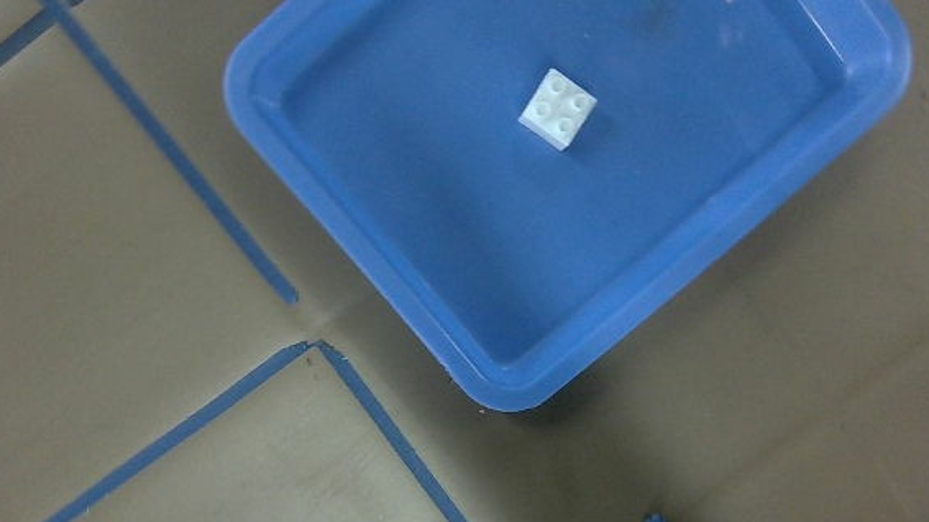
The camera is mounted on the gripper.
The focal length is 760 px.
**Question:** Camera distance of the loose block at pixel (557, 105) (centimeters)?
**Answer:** 45.1 cm

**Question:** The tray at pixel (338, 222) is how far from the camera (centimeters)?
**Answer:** 43.1 cm

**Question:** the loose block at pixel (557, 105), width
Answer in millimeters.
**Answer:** 34 mm

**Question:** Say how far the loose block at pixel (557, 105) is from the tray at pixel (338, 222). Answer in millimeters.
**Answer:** 147 mm

